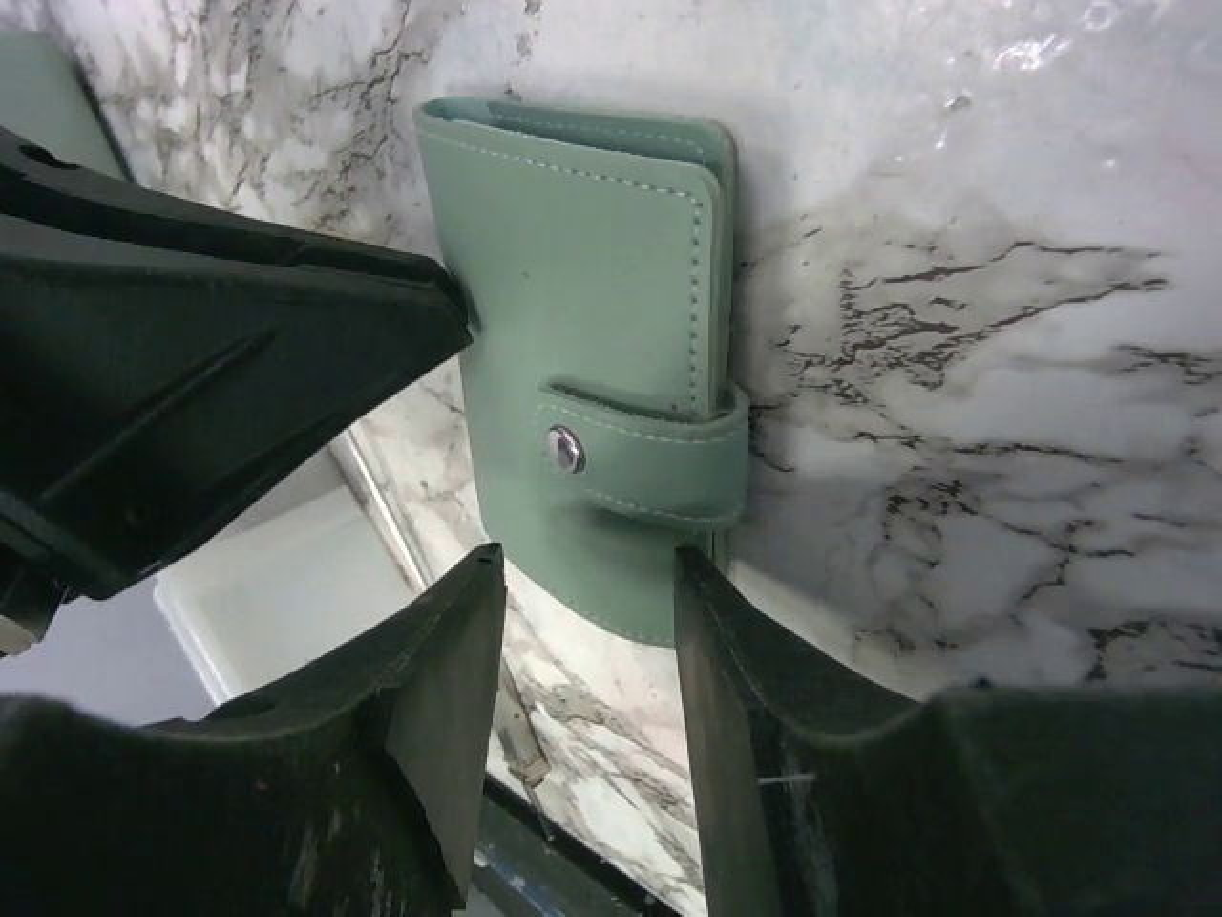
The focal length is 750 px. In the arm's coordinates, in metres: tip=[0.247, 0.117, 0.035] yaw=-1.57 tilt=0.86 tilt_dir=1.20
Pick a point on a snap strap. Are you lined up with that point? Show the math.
Snap strap: pixel (640, 455)
Spot straight below the gripper: (618, 543)
Offset right in the picture ≈ 0.010 m
Offset up in the picture ≈ 0.028 m
Picture right, in the arm's axes = (cos(yaw), sin(yaw)) = (cos(-1.57), sin(-1.57)) = (0.001, -1.000)
Picture up, in the arm's axes = (-sin(yaw), cos(yaw)) = (1.000, 0.001)
Move = offset right · picture right + offset up · picture up = 0.010 · (0.001, -1.000) + 0.028 · (1.000, 0.001) = (0.028, -0.010) m
Target = tip + move = (0.247, 0.117) + (0.028, -0.010) = (0.275, 0.107) m
Distance to move = √(0.028² + (-0.010)²) = 0.030 m
Lined up (within 0.02 m)? 0.030 ≥ 0.02, so no
